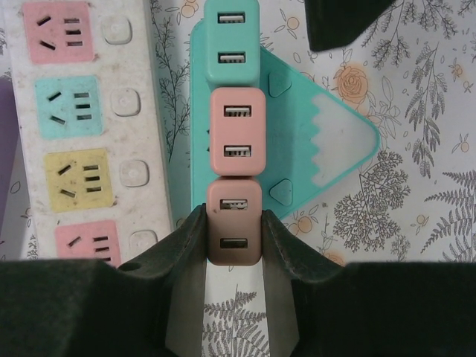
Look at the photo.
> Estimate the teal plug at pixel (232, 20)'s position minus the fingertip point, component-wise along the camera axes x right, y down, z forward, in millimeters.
[-1, -90, -17]
